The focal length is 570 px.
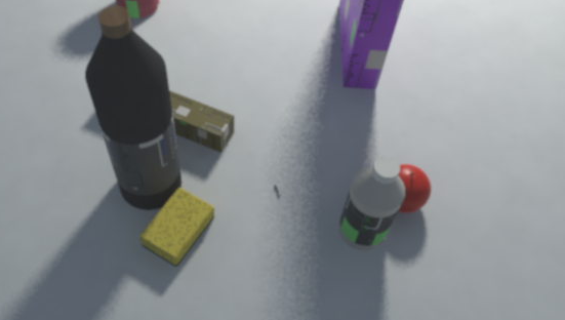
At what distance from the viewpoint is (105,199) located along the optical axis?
78.8cm

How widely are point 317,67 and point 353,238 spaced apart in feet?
1.09

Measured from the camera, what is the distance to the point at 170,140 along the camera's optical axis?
2.286 feet

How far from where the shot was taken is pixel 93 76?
59.0 cm

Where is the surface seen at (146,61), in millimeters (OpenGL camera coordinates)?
(-143, 104, -589)

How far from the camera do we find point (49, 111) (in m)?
0.87

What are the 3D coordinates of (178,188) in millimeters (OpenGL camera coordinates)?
(-142, -39, -774)

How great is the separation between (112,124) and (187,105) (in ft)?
0.72

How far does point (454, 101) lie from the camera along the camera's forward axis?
0.94m

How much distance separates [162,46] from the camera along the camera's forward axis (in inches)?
37.87

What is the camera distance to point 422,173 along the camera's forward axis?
0.78m

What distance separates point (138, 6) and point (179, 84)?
0.17 m

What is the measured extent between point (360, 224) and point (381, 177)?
0.09 meters

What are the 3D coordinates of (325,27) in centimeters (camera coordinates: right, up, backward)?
(7.7, 23.7, -101.6)

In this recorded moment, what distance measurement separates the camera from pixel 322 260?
2.496 feet

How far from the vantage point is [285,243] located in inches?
30.33

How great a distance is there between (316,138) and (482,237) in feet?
0.90
